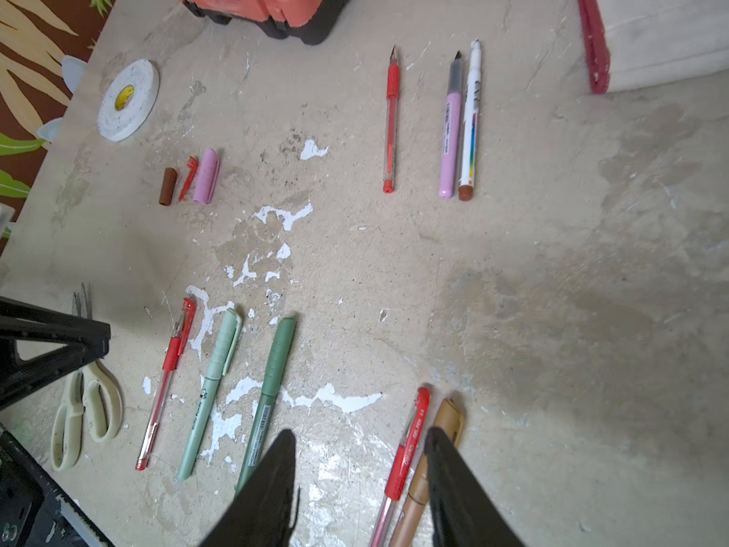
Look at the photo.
### the depth at the point at (410, 273)? Answer in m. No need to be exact. Answer in a sentence.
It's roughly 0.23 metres from the lens.

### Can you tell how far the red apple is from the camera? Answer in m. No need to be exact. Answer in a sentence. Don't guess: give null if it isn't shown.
null

### Where in the image do you see a tape roll, and how far from the camera (in m)? Don't guess: give null if it isn't shown.
(128, 99), 0.46 metres

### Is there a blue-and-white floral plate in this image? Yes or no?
No.

### Find the pink cap and give the pixel. Don't guess: give null if it isn't shown.
(206, 176)

### Give an estimate of the distance between the point at (102, 302) and the point at (403, 407). Answer in m. No need to be exact. Answer in a sentence.
They're about 0.38 metres apart.

